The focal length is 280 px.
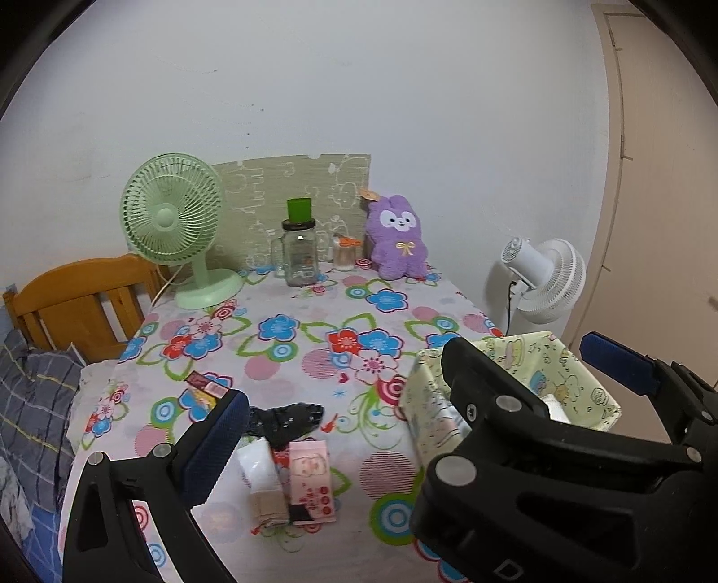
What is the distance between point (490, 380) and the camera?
0.077 metres

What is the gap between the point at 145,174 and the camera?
12.41 inches

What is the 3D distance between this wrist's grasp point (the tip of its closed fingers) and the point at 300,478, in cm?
17.2

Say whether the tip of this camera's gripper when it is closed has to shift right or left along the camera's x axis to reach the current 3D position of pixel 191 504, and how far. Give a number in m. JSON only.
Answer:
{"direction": "left", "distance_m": 0.053}

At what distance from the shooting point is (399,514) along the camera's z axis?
20.9 cm

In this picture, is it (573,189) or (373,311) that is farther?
(573,189)

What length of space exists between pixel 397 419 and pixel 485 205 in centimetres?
71.7

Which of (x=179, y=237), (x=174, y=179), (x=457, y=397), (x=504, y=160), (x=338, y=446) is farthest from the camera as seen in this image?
(x=504, y=160)

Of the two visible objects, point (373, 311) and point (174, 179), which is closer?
point (174, 179)

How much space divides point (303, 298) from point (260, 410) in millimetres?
317

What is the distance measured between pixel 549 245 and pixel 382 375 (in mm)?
737

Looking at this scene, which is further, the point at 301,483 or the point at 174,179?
the point at 174,179

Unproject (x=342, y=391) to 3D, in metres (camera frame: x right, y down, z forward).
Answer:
(-0.025, 0.101, 0.348)

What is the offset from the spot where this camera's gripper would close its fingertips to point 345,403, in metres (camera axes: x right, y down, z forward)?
(-0.020, 0.077, 0.200)

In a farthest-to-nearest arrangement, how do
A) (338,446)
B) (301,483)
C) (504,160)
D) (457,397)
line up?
1. (504,160)
2. (338,446)
3. (301,483)
4. (457,397)

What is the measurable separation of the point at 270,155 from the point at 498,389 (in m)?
0.674

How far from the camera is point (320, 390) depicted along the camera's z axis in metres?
0.347

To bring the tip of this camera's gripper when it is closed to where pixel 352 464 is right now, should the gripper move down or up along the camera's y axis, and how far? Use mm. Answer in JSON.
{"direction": "down", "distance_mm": 122}

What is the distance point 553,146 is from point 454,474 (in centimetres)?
110.0

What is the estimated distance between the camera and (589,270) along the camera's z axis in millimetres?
935

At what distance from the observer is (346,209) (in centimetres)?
67.1

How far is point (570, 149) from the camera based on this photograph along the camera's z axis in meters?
0.676

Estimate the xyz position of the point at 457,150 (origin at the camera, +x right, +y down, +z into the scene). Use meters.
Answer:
(0.267, -0.456, 0.639)

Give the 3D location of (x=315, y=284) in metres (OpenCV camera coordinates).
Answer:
(-0.103, -0.065, 0.607)

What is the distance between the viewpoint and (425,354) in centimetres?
26.2

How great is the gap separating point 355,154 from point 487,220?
461 mm

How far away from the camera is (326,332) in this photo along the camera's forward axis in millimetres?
453
